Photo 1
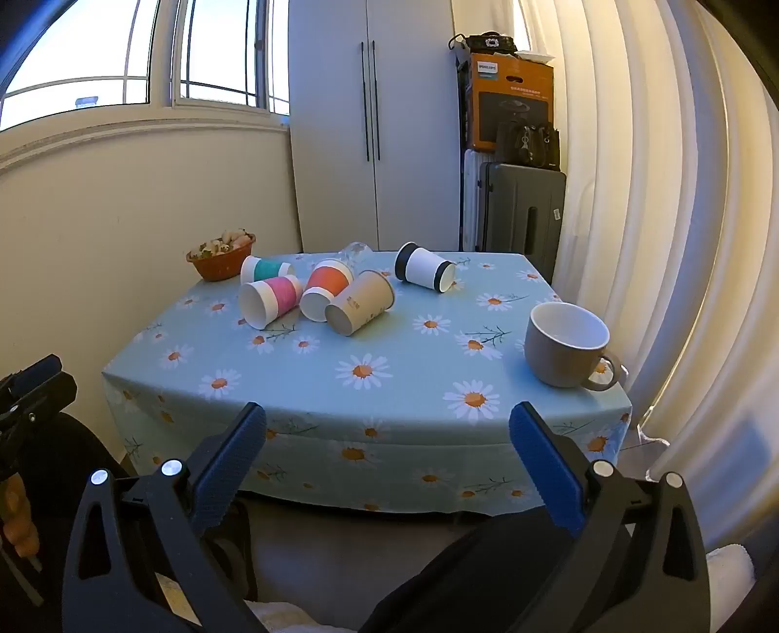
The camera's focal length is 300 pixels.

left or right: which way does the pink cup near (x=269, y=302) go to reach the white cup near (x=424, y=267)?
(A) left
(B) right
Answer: B
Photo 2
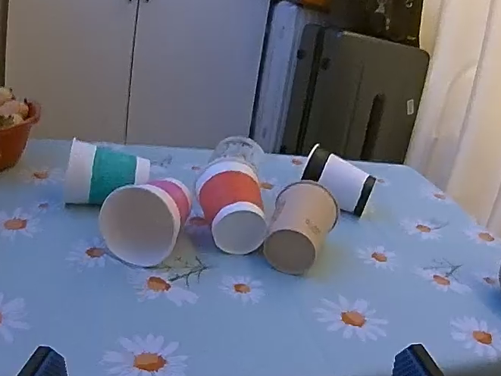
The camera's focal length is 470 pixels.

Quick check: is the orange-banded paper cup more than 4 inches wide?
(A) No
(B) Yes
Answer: A
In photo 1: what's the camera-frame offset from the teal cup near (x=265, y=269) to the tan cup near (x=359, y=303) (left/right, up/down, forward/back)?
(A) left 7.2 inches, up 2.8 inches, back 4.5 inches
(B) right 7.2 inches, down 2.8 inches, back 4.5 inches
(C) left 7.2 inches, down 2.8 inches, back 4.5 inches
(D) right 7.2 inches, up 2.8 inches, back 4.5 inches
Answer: B
